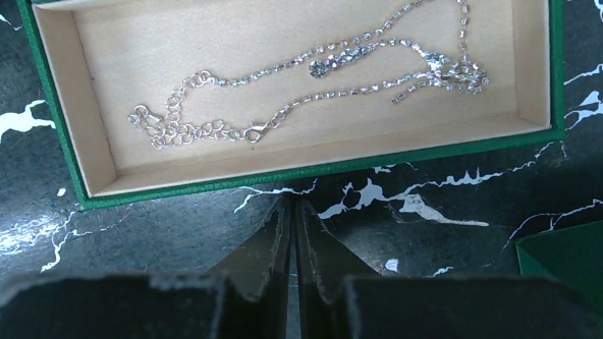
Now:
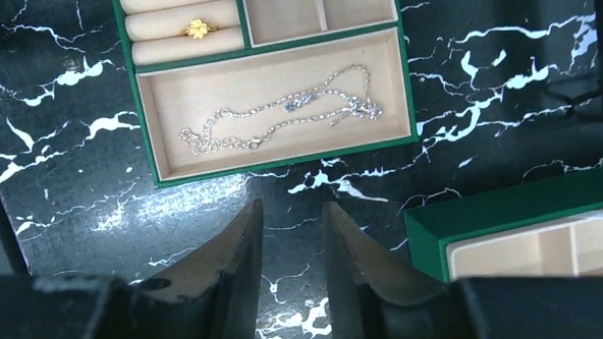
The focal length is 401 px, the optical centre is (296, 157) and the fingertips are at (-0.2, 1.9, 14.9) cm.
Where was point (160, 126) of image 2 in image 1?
[96, 99]
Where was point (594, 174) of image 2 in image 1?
out of view
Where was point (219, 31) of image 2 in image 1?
out of view
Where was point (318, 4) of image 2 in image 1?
out of view
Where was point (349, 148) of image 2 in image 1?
[427, 149]
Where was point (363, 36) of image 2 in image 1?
out of view
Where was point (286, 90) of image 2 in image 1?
[314, 37]
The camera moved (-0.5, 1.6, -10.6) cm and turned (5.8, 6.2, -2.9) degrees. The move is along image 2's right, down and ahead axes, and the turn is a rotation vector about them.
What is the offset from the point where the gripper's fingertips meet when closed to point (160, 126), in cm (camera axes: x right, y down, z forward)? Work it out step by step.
In image 1: (96, 99)
Lens distortion: small
Without the rotation = (96, 99) rotated by (-5.8, -6.2, 2.9) degrees = (44, 126)
Parallax in x = 44 − 160 = -116 px
Pixels from centre = 44 − 296 = -252 px
Depth = (focal length × move right − pixels from centre × move ahead) / parallax = (401 × (-0.5) − (-252) × (-10.6)) / (-116) = (-200.5 − 2671.2) / (-116) = -2871.7 / (-116) = 24.8 cm
Right of the camera = (x − centre x) × depth / focal length = (160 − 296) × 24.8 / 401 = -8.4 cm
Down from the camera = (y − centre y) × depth / focal length = (126 − 157) × 24.8 / 401 = -1.9 cm
From the fingertips = (right, down, depth) − fingertips = (-8.4, -1.9, 24.8) − (-0.2, 1.9, 14.9) = (-8.2, -3.8, 9.9) cm
Would the fingertips close on that exact spot? no
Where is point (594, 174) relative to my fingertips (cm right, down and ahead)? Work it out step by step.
In image 1: out of view, so can't triangulate
Depth ≈ 25.1 cm
Right of the camera ≈ 19.0 cm
Down from the camera ≈ 1.1 cm
From the fingertips = (right, down, depth) − fingertips = (19.0, 1.1, 25.1) − (-0.2, 1.9, 14.9) = (19.2, -0.8, 10.2) cm
Would the fingertips close on that exact spot? no
